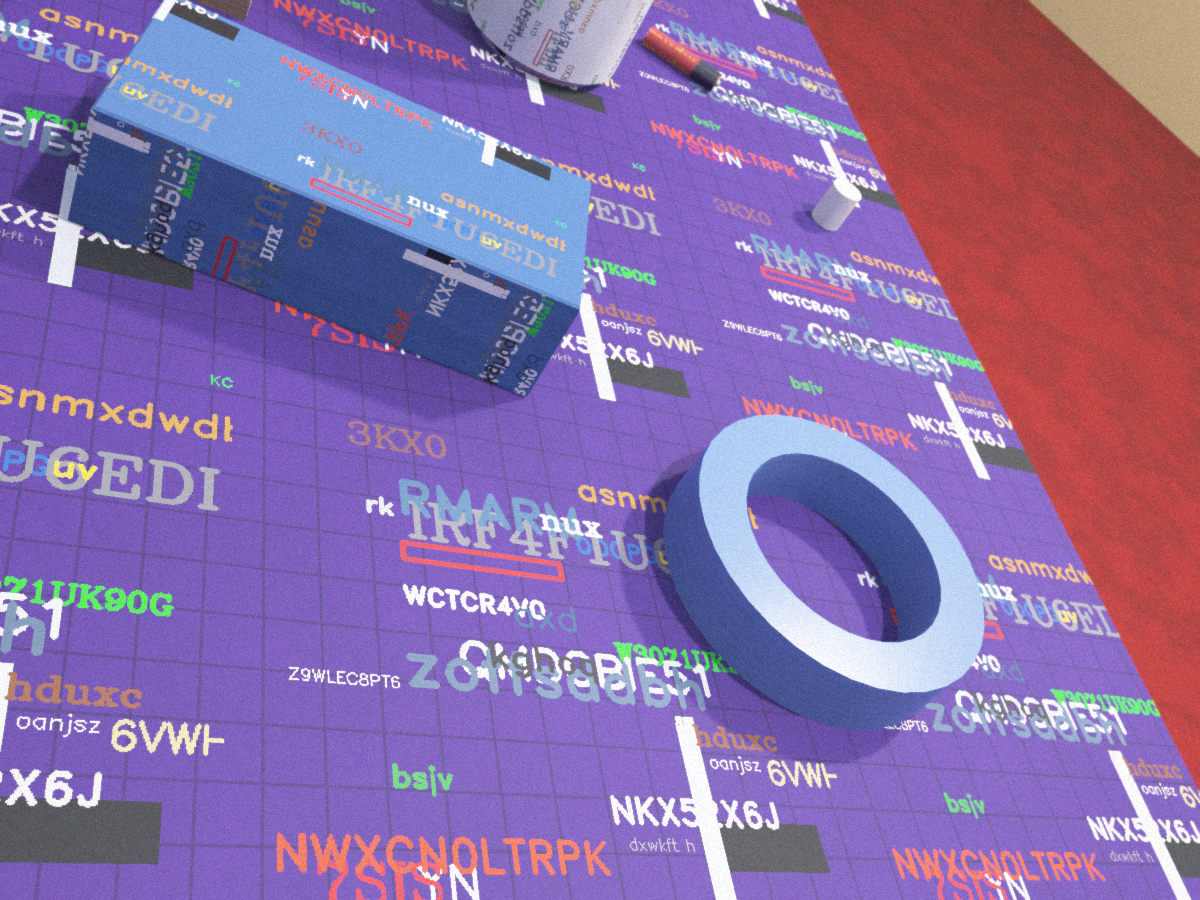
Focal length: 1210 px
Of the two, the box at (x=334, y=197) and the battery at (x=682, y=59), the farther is the battery.
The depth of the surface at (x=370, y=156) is 15 inches.
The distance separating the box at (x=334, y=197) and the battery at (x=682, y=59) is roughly 12 inches.
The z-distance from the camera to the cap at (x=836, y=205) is 23 inches.
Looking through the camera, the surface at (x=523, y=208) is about 16 inches away.
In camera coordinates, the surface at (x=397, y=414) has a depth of 15 inches.
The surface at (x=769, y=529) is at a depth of 17 inches.
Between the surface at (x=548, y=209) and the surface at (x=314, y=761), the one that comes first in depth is the surface at (x=314, y=761).
